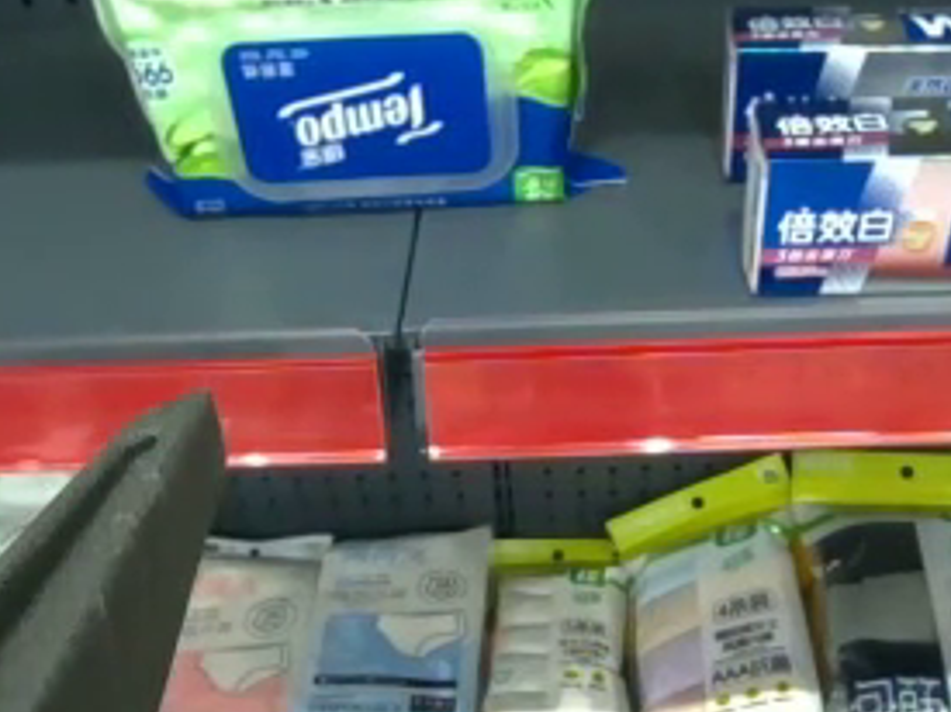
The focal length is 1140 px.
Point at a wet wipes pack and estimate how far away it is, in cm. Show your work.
Position in the image: (351, 60)
Edge pixels: (126, 64), (582, 52)
Span in the image = sqrt((582 - 126)^2 + (64 - 52)^2) = 456 px
Real span: about 16.4 cm
Depth = focal length * real span / span in the image = 1140 * 16.4 / 456 = 41.0 cm
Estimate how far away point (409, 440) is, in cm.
40.1
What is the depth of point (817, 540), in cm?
75.6
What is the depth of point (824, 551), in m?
0.746
